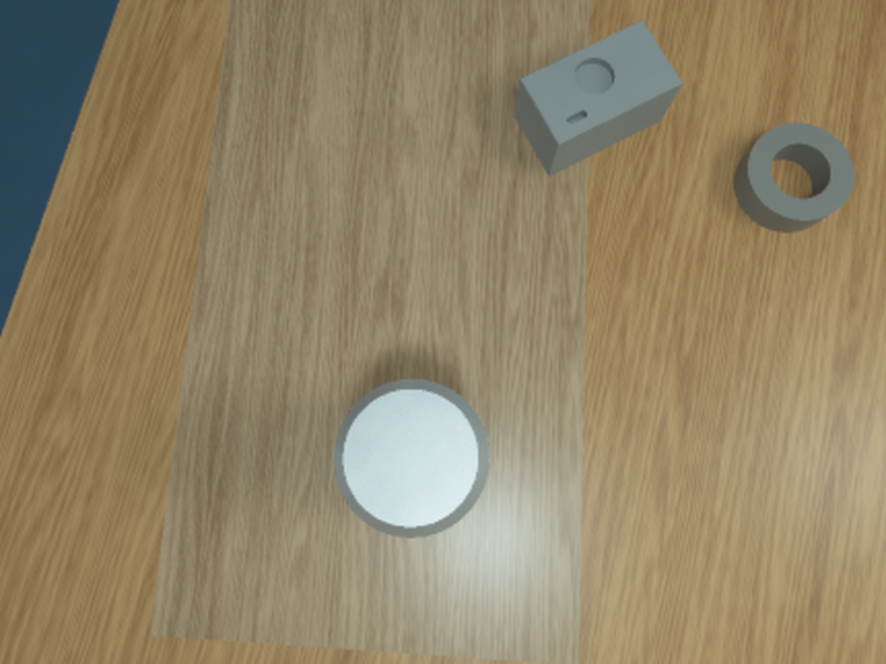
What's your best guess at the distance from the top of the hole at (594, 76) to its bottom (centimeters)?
0.5
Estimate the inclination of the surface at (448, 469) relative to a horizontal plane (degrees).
0
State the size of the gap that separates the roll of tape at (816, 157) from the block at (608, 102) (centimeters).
5.1
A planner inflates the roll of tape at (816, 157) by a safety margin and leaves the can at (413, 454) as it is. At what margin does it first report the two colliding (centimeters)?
19.8
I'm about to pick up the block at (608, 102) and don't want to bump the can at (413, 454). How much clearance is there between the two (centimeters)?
14.7
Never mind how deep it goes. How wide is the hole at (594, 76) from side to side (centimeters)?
2.1
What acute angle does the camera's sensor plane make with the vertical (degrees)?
79
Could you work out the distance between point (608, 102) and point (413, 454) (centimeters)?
22.6
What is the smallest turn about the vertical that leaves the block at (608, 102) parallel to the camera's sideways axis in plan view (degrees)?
27
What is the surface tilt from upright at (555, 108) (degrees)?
89
